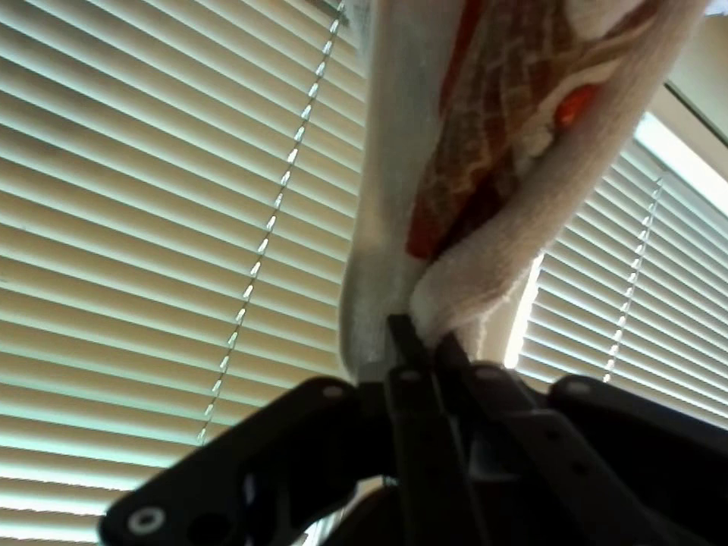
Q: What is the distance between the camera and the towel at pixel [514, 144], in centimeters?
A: 13.6 cm
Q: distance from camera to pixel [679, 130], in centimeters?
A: 71.1 cm
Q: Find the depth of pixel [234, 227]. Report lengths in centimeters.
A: 43.8 cm
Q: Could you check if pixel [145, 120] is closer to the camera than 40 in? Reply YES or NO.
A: YES
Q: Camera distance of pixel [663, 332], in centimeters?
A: 82.0 cm
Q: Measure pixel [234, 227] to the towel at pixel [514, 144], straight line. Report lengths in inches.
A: 13.1 in
